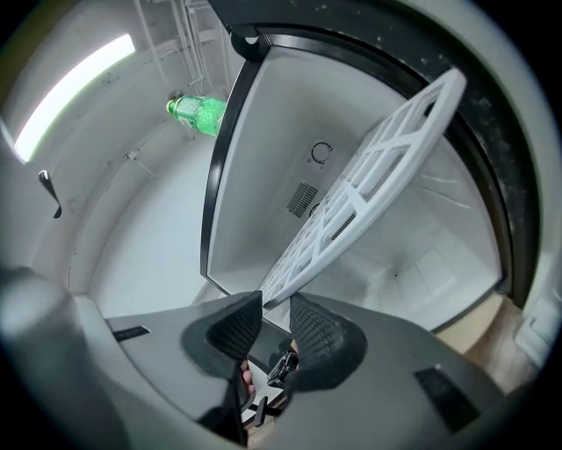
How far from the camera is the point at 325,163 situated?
26.5cm

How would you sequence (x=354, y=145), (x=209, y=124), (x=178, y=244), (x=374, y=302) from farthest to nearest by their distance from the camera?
1. (x=178, y=244)
2. (x=374, y=302)
3. (x=354, y=145)
4. (x=209, y=124)

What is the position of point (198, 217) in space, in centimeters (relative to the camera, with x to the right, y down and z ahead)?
(-80.7, -7.7, 118.7)

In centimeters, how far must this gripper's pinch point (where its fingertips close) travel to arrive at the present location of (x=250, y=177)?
14.0

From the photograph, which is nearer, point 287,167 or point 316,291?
point 287,167

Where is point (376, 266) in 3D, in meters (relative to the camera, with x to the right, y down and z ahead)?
(0.270, 0.117, 0.319)

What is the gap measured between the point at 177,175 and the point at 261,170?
1696 millimetres

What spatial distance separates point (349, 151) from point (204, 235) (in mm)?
315

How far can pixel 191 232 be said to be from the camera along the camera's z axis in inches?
45.18

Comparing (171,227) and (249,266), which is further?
(171,227)

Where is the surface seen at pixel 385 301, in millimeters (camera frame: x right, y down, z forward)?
(276, 201, 264)

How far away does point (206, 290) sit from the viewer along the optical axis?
1066 mm

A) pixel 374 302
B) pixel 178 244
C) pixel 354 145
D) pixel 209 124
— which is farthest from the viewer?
pixel 178 244

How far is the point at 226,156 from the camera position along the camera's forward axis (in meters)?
0.121

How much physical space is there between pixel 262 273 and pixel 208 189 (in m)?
0.246

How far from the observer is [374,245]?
0.299 metres

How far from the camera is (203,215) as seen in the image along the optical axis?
0.566 feet

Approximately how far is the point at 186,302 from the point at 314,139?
1511 millimetres

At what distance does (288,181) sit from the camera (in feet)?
1.021

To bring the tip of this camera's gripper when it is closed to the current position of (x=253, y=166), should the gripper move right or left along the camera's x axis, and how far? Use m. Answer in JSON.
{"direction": "left", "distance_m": 0.028}

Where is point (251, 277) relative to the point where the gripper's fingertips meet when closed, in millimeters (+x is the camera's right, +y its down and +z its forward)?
(-63, 73, 198)

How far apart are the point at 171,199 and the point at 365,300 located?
1778 millimetres

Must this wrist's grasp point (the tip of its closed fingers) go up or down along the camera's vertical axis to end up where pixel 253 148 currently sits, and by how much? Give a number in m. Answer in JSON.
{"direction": "up", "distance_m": 0.141}

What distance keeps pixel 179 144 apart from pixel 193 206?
1.052m

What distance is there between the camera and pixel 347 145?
0.229 meters

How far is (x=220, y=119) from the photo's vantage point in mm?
142
